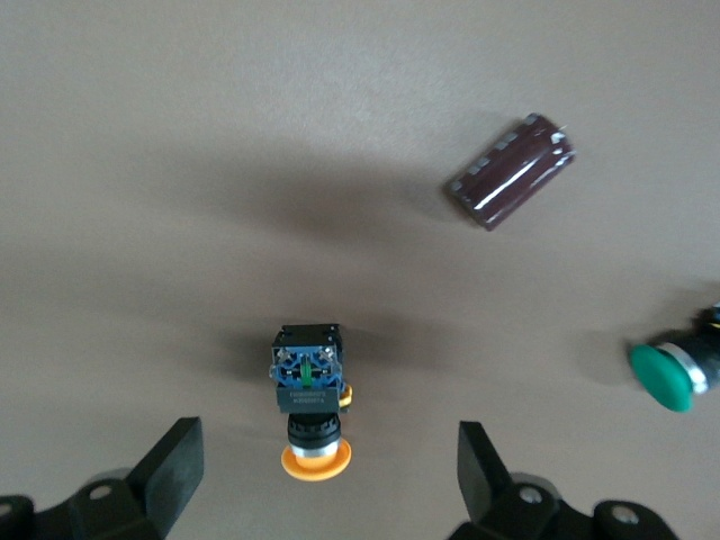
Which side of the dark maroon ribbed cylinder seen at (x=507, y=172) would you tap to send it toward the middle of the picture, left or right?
right

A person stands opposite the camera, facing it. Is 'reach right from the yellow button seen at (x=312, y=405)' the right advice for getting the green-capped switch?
no

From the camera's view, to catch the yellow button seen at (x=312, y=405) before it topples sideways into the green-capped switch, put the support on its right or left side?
right

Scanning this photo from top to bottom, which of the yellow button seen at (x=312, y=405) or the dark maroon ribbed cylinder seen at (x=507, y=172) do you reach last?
the yellow button

